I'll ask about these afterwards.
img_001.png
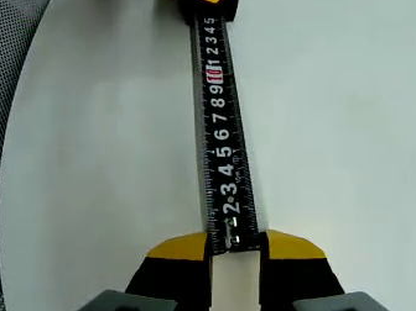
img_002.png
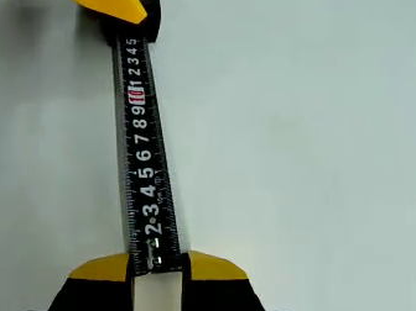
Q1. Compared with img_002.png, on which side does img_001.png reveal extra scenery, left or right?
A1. left

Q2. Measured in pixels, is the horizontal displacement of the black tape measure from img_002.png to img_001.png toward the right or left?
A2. right

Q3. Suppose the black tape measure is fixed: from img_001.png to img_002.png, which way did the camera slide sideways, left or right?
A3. right

